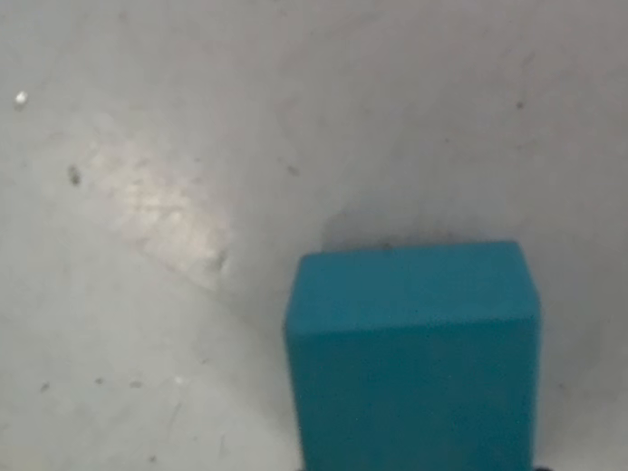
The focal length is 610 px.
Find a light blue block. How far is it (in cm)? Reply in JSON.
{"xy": [417, 323], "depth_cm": 6.9}
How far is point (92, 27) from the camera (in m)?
0.069
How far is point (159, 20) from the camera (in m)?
0.069
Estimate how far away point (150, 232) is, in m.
0.079
